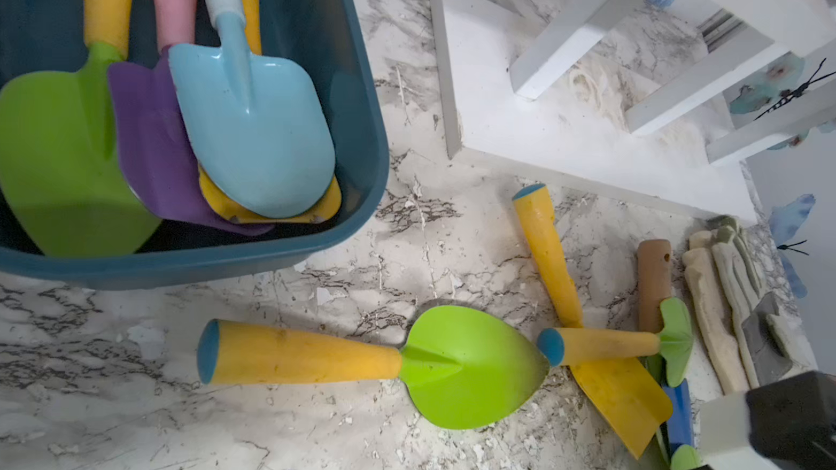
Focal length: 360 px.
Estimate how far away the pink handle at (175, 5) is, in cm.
17.6
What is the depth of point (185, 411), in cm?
16.7
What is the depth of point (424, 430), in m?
0.216
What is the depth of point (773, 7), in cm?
17.4
